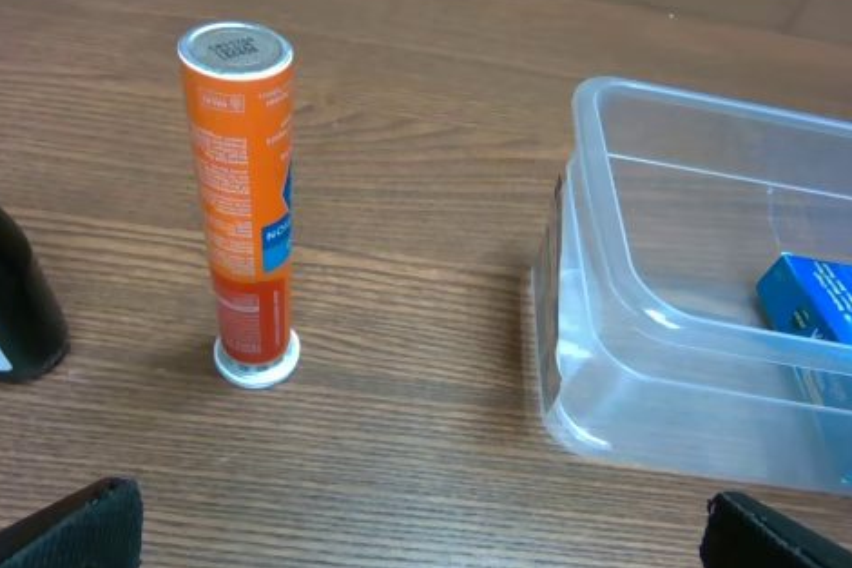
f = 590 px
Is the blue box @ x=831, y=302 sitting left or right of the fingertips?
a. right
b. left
a
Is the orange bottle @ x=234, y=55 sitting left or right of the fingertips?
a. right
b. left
b
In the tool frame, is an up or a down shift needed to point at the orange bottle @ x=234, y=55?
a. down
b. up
b
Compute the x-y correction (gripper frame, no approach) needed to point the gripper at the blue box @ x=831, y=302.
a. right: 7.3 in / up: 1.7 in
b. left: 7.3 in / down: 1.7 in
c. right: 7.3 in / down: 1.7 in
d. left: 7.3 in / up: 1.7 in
c
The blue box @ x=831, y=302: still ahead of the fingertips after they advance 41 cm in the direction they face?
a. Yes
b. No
b
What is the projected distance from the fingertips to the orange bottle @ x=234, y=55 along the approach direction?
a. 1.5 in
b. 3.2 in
b
